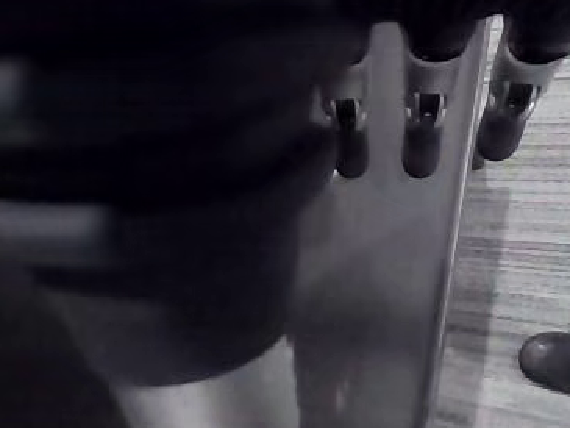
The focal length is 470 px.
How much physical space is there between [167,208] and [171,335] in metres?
0.016

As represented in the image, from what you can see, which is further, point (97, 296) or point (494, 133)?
point (494, 133)

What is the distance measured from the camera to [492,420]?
20.92 inches

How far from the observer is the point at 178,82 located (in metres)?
0.047

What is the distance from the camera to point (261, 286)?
59 mm

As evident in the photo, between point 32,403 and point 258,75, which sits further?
point 32,403

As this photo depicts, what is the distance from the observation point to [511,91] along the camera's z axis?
0.395 feet

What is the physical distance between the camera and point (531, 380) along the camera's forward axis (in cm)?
51.4

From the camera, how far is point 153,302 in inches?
2.10

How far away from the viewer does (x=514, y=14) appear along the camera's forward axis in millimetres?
72

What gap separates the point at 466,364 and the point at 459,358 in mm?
11

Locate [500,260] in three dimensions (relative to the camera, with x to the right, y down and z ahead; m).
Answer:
(0.280, 0.057, 0.582)

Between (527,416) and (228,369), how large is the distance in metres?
0.588

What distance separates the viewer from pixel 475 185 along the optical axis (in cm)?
63.1

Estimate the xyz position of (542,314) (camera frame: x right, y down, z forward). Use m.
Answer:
(0.319, 0.121, 0.538)

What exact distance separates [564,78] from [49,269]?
27.99 inches

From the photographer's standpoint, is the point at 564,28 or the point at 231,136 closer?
the point at 231,136

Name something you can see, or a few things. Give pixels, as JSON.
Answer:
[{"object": "grey panel", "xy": [342, 364]}]
